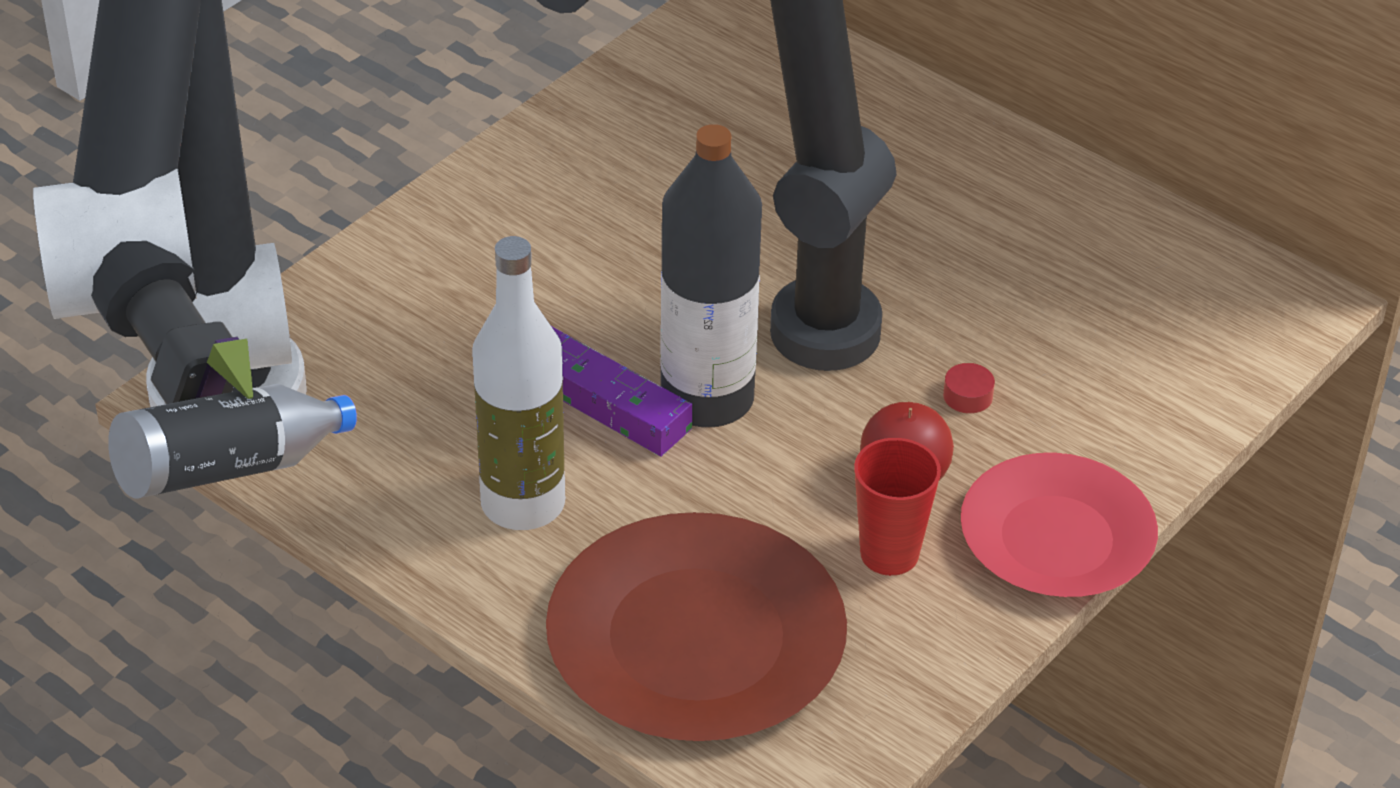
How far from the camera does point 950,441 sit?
8.336ft

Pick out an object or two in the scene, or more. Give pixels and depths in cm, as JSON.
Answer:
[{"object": "plate", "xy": [696, 626], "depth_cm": 244.8}]

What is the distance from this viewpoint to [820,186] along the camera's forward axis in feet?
8.309

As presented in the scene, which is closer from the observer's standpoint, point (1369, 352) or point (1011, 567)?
point (1011, 567)

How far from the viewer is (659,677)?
240.7 centimetres

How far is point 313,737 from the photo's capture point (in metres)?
3.485

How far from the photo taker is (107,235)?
2.332 meters

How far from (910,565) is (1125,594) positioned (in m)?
0.841

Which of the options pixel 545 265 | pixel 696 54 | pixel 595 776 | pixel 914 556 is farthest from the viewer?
pixel 595 776

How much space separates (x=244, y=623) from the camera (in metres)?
3.615

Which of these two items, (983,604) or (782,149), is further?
(782,149)

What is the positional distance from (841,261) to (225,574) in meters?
1.343

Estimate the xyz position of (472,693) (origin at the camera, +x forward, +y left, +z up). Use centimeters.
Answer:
(353.9, 28.3, -37.2)

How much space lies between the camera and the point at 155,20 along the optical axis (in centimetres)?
236.8

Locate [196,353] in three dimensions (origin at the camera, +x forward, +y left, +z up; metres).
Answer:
(2.279, 0.403, 0.032)

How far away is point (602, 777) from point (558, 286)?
2.931 feet

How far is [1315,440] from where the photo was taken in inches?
115.54

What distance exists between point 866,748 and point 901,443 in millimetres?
275
